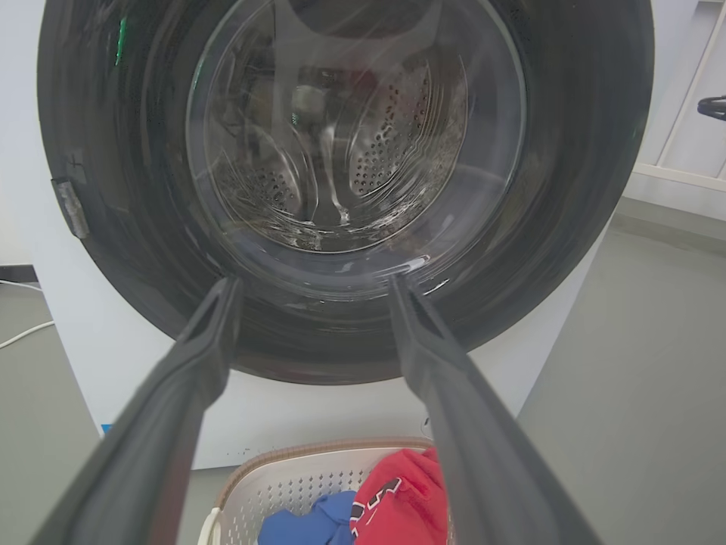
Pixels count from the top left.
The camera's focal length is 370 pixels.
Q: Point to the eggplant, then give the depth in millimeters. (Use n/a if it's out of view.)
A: n/a
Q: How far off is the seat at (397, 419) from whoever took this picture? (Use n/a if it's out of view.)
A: n/a
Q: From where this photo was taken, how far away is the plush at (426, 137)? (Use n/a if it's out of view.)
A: n/a
